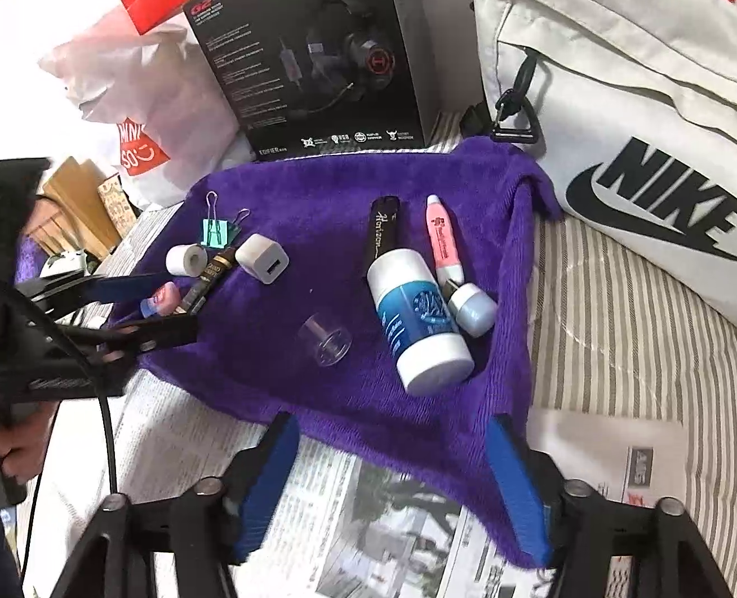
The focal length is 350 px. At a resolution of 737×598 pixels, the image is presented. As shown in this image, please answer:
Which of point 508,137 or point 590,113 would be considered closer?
point 590,113

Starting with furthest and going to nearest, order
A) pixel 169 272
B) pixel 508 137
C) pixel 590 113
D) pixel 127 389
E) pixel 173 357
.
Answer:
pixel 169 272 → pixel 127 389 → pixel 173 357 → pixel 508 137 → pixel 590 113

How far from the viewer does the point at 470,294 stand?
0.178m

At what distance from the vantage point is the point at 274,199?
32.1 cm

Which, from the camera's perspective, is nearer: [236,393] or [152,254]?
[236,393]

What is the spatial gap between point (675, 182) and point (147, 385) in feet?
1.298

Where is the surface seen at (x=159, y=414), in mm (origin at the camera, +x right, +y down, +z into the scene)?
(-165, 85, 224)

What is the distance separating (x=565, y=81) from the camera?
14.9cm

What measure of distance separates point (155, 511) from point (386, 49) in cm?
32.7

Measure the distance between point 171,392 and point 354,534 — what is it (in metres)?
0.177

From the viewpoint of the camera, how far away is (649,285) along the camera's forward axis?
175 mm

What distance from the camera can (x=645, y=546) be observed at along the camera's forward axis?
4.4cm

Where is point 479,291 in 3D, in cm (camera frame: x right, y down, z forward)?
(5.9, -0.4, 17.8)

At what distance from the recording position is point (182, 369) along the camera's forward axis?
0.671ft

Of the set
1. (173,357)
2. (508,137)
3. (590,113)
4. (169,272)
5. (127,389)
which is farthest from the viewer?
(169,272)

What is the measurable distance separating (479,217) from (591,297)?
0.096 m

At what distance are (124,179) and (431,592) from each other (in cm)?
56.2

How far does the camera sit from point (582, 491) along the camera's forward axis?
2.53 inches

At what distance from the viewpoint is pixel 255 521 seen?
0.067 metres

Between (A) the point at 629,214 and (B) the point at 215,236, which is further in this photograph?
(B) the point at 215,236

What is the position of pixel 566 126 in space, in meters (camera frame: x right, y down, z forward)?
(0.114, -0.106, 0.163)

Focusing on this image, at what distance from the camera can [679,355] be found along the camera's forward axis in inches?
5.66

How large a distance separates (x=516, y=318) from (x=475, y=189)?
0.122m
